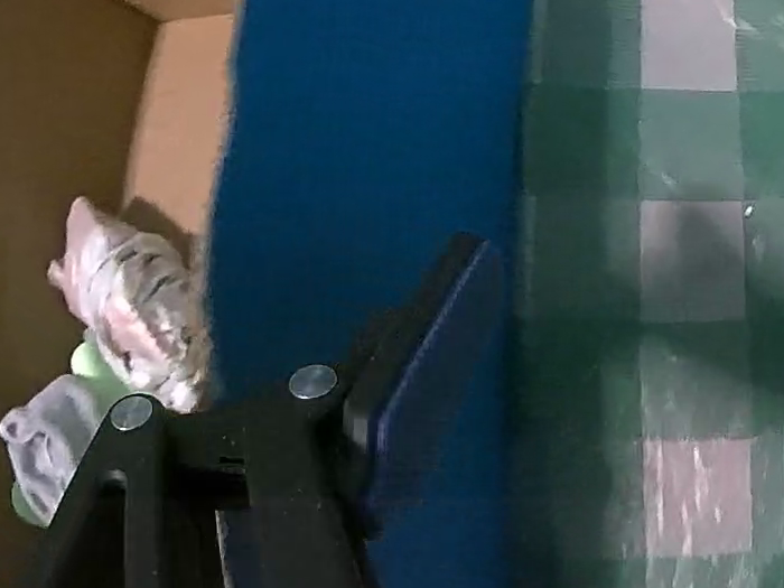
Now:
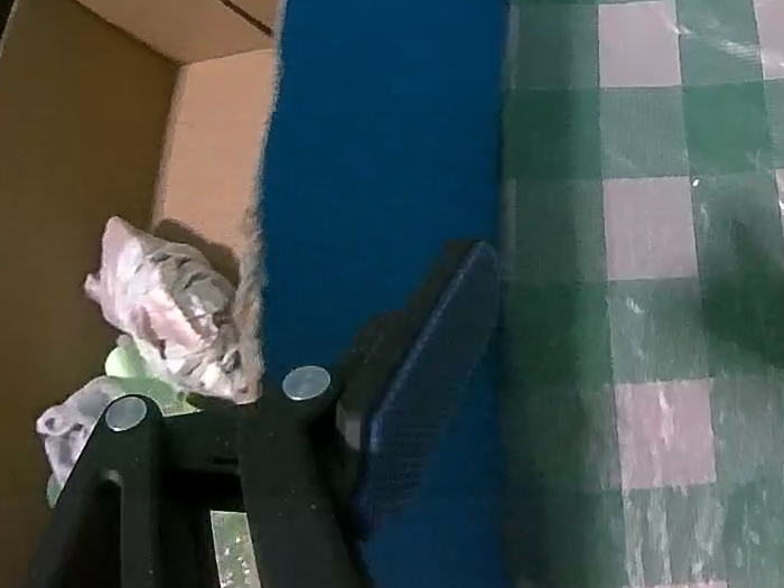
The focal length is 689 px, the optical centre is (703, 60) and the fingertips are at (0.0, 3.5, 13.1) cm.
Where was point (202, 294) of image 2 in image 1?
[169, 302]
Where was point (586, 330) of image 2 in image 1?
[607, 341]
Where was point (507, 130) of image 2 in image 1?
[528, 126]
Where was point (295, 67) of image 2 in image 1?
[263, 41]
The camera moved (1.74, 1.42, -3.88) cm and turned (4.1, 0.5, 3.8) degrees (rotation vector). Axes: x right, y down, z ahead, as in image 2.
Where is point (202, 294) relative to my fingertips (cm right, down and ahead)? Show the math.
In image 1: (169, 302)
Lens distortion: too large to triangulate
Depth by eye ≈ 19.4 cm
Right of the camera ≈ -18.5 cm
Down from the camera ≈ 8.7 cm
Offset = (right, down, depth) - fingertips = (-18.5, 8.7, 19.4) - (0.0, 3.5, 13.1) = (-18.5, 5.2, 6.3) cm
Would the fingertips close on that exact spot? no
